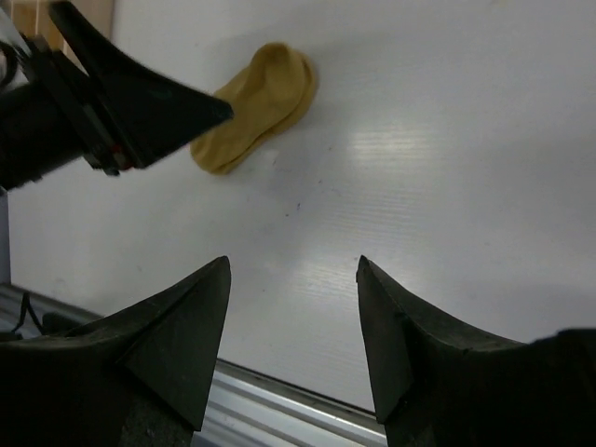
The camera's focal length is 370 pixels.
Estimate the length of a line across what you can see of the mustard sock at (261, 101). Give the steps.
True span ~ 15.7 cm
Endpoints: (198, 163), (307, 57)
Span in pixels = sqrt((307 - 198)**2 + (163 - 57)**2) = 152 px
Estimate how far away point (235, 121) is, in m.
0.367
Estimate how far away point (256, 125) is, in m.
0.359
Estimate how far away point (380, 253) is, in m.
0.316
